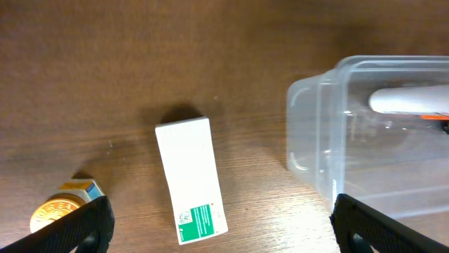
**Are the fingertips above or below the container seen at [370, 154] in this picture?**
below

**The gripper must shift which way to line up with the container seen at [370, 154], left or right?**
right

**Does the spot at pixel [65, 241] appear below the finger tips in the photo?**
yes

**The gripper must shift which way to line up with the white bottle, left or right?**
right

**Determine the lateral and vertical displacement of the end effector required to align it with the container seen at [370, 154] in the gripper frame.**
192 millimetres to the right, 92 millimetres down

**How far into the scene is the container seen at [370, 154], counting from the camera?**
298 millimetres

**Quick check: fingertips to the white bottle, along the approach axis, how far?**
157 millimetres

